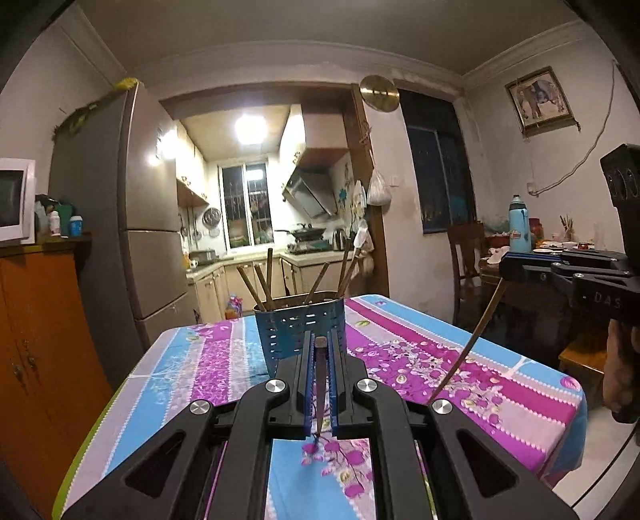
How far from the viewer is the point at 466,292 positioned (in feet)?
5.966

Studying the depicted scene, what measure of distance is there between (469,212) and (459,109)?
3.697ft

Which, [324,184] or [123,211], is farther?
[324,184]

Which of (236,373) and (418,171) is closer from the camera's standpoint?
(236,373)

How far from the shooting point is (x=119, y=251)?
0.717 metres

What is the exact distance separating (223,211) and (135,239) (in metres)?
2.941

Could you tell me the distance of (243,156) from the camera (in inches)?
132.92

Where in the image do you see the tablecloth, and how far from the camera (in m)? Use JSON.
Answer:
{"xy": [168, 384], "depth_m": 0.393}

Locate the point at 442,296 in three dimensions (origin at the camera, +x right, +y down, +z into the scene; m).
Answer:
(1.043, 0.198, 1.898)

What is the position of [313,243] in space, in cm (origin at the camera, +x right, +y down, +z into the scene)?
(-5.4, -28.5, 242.0)

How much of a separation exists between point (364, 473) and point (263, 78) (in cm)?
203.9

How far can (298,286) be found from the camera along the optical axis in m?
2.023

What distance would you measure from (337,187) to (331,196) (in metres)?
0.159

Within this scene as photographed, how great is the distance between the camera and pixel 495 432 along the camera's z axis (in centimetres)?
19.7

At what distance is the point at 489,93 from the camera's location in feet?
4.812

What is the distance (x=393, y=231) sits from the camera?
66.55 inches

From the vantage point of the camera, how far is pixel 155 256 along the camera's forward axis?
3.039 ft

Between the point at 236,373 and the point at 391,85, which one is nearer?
the point at 236,373
